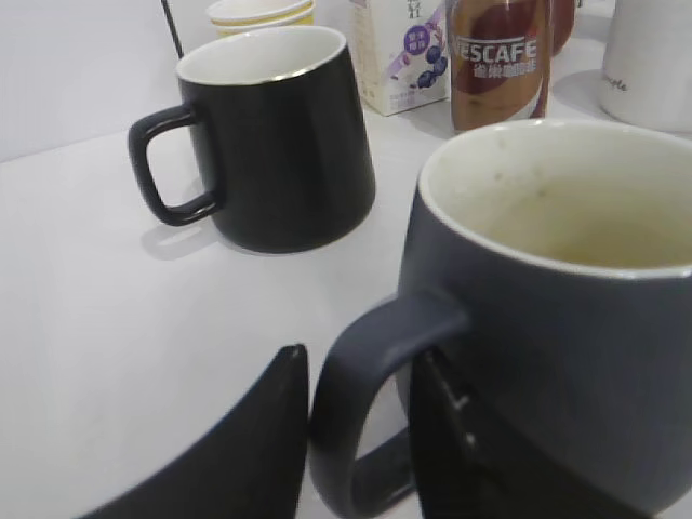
In the real scene, the surface at (133, 401) and the surface at (524, 64) are separated by 10in, point to point.
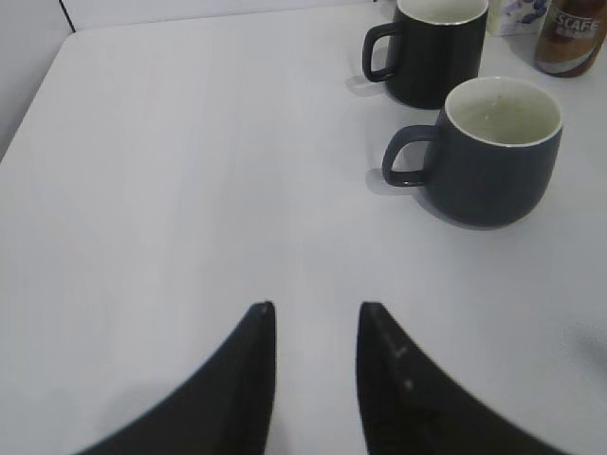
In the real scene, the surface at (142, 31) and the surface at (155, 210) are separated by 12in, point to point.
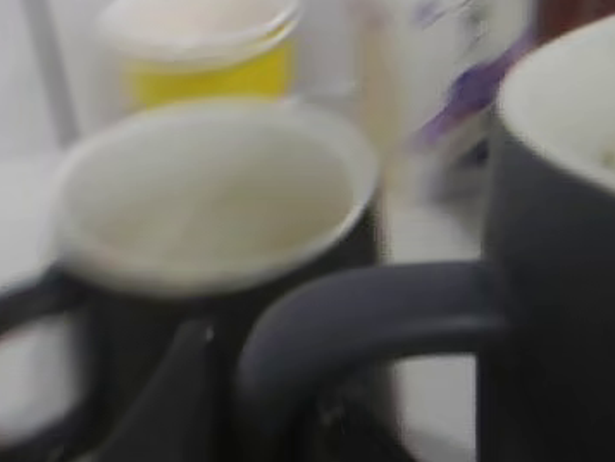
In the real scene, the surface at (550, 249) and the surface at (90, 211) are separated by 6in, point to point.
